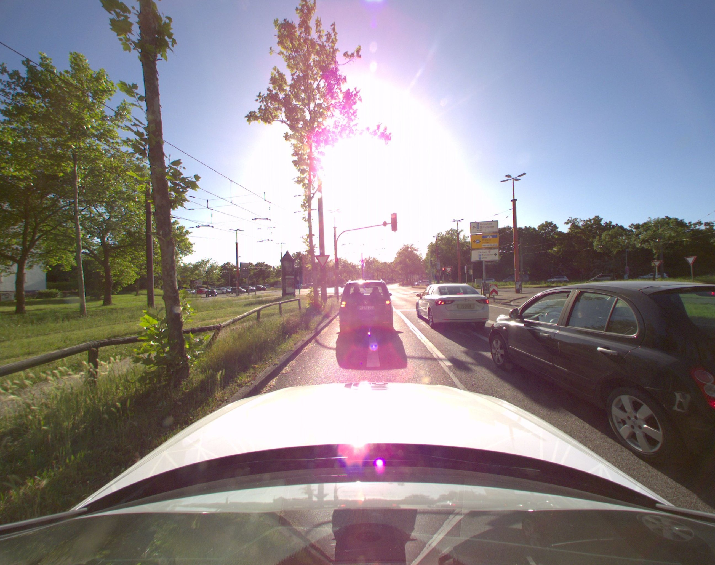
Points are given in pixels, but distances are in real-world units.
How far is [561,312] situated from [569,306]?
0.12 metres

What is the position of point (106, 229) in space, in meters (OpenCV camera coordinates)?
(-23.52, -4.67, 24.59)

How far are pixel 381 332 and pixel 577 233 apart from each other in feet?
240

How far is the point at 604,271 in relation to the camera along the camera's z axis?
56.8 meters

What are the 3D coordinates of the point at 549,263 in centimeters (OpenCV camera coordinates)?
(4463, -407, 6381)

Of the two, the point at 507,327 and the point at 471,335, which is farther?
the point at 471,335

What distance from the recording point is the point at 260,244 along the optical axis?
24359 millimetres

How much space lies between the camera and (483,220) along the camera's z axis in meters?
22.4

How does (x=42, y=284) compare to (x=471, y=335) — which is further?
(x=42, y=284)

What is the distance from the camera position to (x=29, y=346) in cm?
668

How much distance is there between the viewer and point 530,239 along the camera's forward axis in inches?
2385

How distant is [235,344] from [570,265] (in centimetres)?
7529

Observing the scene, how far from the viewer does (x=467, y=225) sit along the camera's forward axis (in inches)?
877

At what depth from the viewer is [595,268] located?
192 ft

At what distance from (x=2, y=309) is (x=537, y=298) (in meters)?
41.1

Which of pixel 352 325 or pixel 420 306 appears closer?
pixel 352 325

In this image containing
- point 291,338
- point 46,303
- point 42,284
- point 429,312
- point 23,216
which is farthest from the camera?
point 42,284

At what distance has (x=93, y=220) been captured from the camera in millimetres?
23650

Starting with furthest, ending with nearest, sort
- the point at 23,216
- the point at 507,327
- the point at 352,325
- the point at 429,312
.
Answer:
the point at 23,216
the point at 429,312
the point at 352,325
the point at 507,327

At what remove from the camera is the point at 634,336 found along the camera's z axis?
243cm

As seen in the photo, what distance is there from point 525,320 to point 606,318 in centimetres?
105

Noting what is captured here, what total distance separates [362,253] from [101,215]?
2328 inches

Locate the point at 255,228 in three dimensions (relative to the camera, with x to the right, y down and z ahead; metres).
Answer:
(-9.10, -4.37, 22.78)
